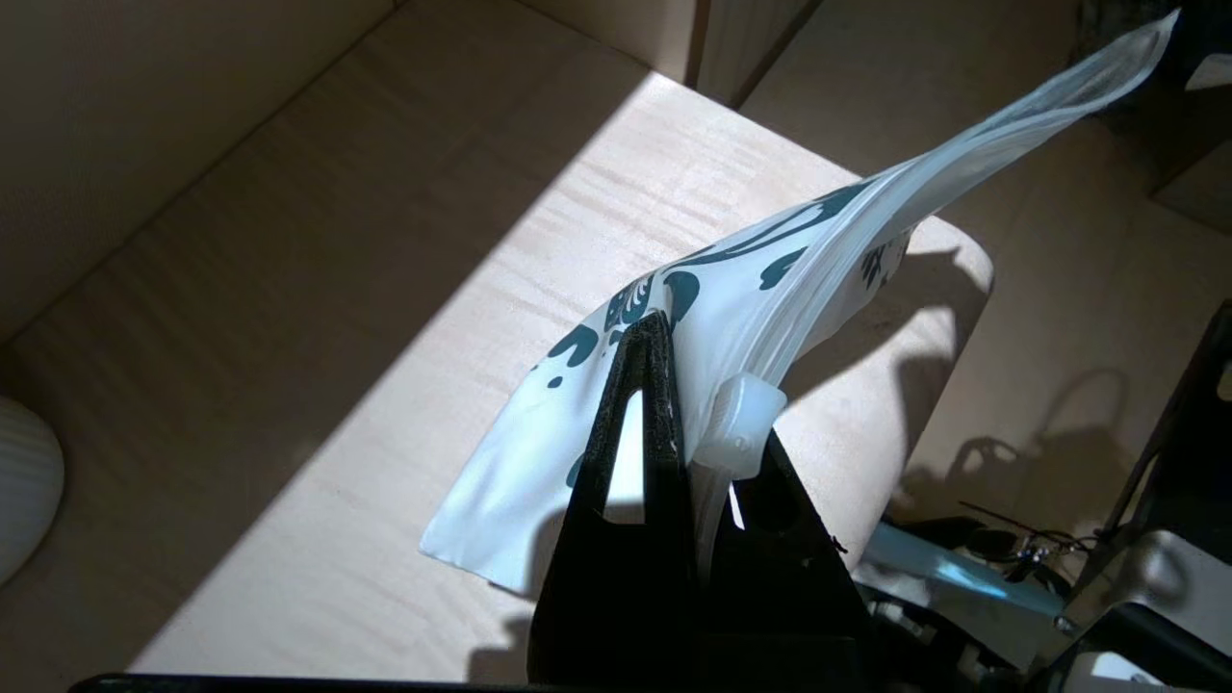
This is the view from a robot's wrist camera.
### How long is the little white zip slider in cm?
1.4 cm.

### What distance is the little white zip slider from the camera at in cm?
8.4 cm.

